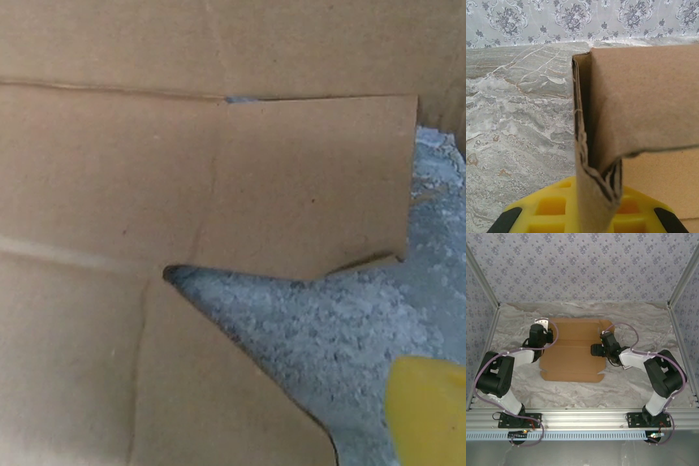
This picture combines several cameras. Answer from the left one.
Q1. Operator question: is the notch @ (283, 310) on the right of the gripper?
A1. yes

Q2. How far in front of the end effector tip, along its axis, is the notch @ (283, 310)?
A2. 3.6 cm

